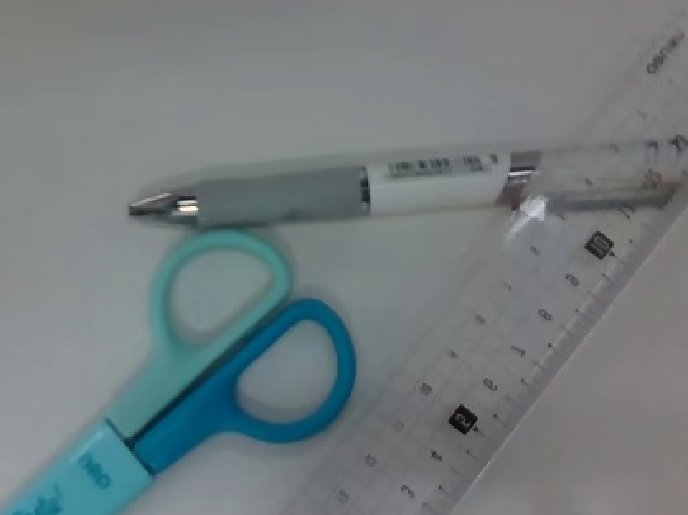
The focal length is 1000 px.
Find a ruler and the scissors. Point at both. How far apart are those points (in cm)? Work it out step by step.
Ruler: pixel (525, 307), depth: about 23.5 cm
Scissors: pixel (180, 401), depth: about 23.0 cm
Difference across the image: about 8.3 cm
Depth difference = 23.5 - 23.0 = 0.5 cm
Total distance = sqrt(difference across the image^2 + depth difference^2) = sqrt(8.3^2 + 0.5^2) = 8.3 cm
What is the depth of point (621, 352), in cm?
23.5
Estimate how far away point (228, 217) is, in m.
0.234
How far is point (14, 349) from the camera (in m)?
0.235
